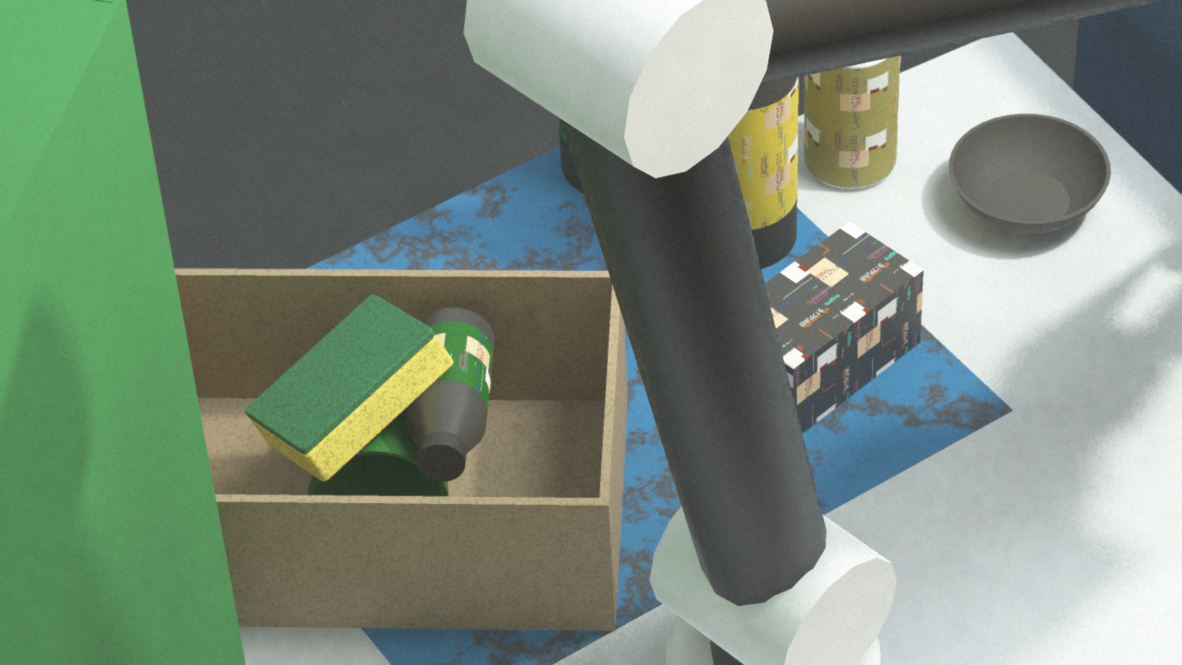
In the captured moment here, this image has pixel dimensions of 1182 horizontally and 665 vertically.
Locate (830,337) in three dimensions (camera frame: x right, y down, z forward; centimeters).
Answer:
(15.5, 0.3, 218.1)

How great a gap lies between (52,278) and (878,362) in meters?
0.762

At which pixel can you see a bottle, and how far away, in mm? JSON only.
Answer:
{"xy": [453, 396], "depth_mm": 2087}

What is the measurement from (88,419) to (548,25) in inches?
13.33

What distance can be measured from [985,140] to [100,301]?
2.832 ft

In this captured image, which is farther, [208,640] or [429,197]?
[429,197]

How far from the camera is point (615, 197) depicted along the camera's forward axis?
1644mm

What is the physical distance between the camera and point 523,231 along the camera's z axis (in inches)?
93.04

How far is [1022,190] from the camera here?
236.8 centimetres

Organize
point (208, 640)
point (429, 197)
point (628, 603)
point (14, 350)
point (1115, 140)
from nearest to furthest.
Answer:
point (14, 350) < point (208, 640) < point (628, 603) < point (1115, 140) < point (429, 197)

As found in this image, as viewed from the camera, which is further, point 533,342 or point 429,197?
point 429,197

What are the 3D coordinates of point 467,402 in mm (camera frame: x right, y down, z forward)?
(-77, 43, 2089)

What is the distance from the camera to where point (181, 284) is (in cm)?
218.2

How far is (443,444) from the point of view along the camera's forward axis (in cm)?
206.3

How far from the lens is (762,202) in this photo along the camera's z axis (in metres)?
2.283

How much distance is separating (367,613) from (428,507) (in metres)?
0.111

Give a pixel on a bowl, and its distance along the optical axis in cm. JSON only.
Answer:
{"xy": [1029, 172], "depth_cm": 238.0}

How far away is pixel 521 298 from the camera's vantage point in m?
2.176

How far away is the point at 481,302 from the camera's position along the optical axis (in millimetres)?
2181
